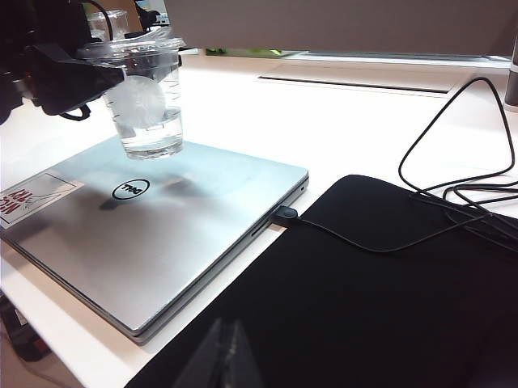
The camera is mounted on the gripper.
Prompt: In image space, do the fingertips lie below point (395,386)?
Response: No.

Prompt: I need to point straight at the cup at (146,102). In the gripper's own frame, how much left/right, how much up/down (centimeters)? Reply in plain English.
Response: To line the gripper up with the cup at (146,102) in its own frame, it should move 10.6 centimeters to the left and 2.7 centimeters down.

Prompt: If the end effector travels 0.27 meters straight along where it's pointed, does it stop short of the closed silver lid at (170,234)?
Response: No.

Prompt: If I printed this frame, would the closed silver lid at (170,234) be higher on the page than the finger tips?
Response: Yes.

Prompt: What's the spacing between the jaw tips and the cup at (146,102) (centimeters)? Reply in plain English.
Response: Measured at the fingertips, my distance to the cup at (146,102) is 29.6 centimeters.

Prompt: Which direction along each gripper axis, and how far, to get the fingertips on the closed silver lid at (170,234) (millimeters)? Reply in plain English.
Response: The fingertips will meet the closed silver lid at (170,234) after a gripper-frame move of 78 millimeters to the left, 120 millimeters down and 194 millimeters forward.

